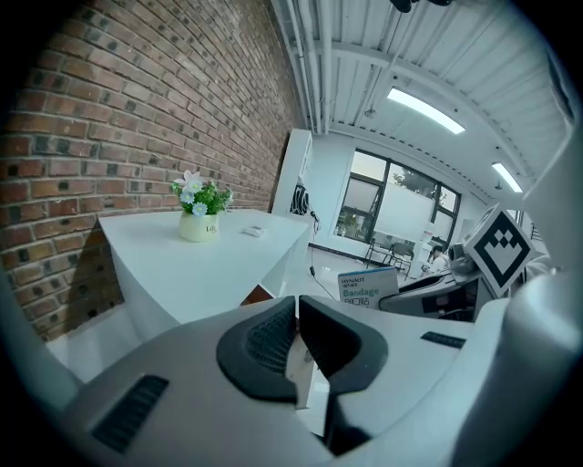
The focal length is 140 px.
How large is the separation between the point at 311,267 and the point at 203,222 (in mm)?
1612

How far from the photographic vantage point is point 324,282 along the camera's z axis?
5.664 ft

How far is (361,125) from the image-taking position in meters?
2.283

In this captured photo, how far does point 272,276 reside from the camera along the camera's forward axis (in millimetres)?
1046

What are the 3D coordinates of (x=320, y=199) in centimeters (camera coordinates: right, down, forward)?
(58.3, -72.5, 286.3)

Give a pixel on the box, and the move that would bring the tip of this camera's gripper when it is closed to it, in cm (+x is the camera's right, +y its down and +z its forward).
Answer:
[370,286], offset (10.5, 2.5, 6.8)

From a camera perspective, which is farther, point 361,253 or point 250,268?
point 361,253

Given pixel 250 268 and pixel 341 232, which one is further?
pixel 341 232

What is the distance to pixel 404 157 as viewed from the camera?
98.24 inches

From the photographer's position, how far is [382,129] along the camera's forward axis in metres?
2.169

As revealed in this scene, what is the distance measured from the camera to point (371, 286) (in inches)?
7.00

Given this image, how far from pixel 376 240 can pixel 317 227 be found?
6.220 ft

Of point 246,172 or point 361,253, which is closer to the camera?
point 246,172

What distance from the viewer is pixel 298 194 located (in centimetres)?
176.3

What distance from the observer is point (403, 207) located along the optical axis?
2.791 metres

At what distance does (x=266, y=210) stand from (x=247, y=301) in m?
1.433

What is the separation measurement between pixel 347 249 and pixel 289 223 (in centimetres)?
237.2

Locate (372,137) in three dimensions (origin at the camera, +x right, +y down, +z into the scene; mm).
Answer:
(1702, -2065, 2371)
